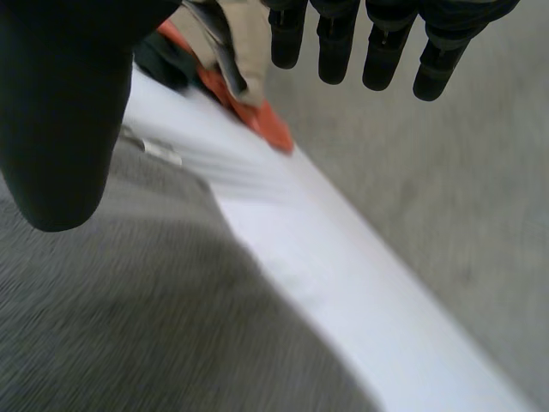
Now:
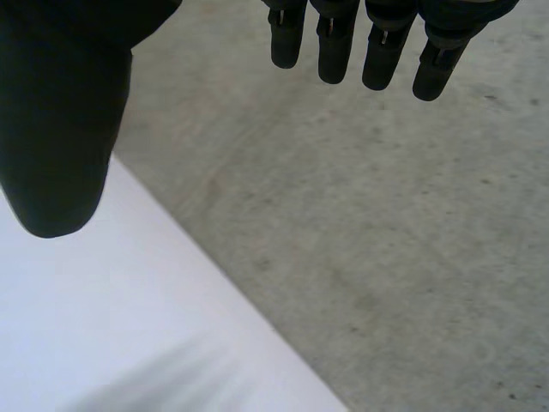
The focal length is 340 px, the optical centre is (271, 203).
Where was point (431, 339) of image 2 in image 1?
out of view
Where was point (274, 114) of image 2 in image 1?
[490, 108]
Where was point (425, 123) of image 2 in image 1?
out of view
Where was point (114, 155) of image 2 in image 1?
[302, 150]
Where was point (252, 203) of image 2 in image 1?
[456, 207]
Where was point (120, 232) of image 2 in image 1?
[336, 235]
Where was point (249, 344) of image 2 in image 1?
[465, 364]
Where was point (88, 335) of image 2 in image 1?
[357, 349]
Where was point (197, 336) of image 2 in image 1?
[426, 353]
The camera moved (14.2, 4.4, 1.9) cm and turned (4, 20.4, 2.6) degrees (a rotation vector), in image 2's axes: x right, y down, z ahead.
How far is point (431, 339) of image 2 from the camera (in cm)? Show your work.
Match in image 1: out of view, so can't triangulate
Depth ≈ 56.2 cm
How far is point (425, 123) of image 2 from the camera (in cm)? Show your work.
Match in image 1: out of view, so can't triangulate
Depth ≈ 60.0 cm
